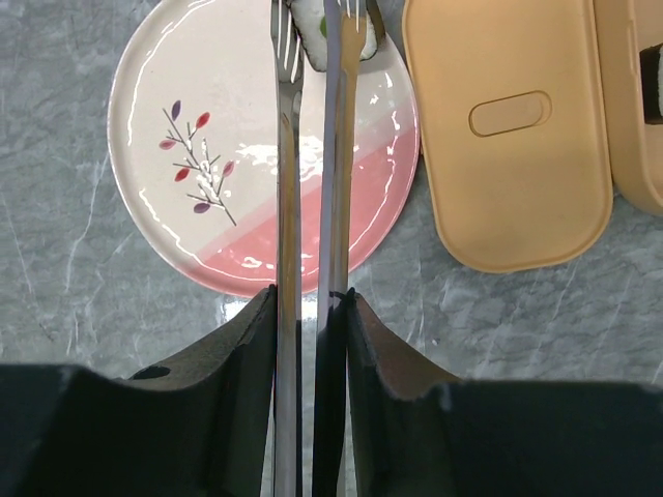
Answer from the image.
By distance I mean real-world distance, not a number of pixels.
the point at 479,322 → the point at 29,152 length:
35.4 cm.
the point at 164,337 camera depth:
31.6 cm.
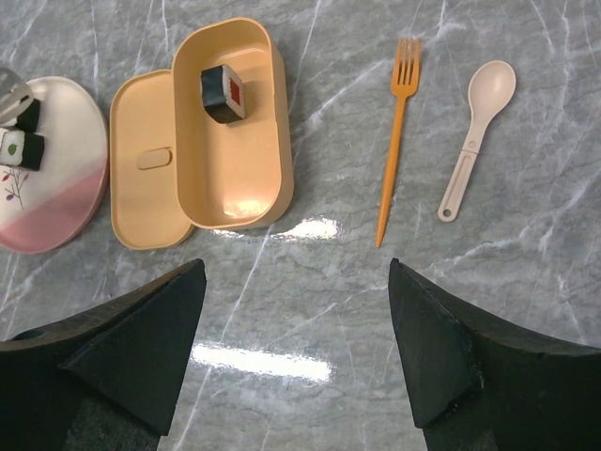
the point at 74,416 → the point at 268,40 length:
31.4 cm.
the point at 109,203 camera depth:
40.4 cm.
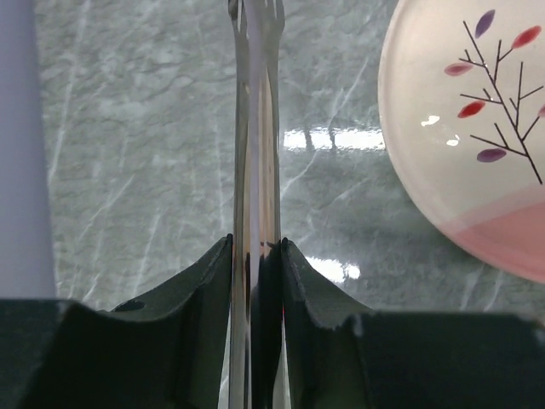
the point at 117,40 → the point at 226,40 length:
10.0 cm.
the point at 117,40 camera depth:
26.5 cm.
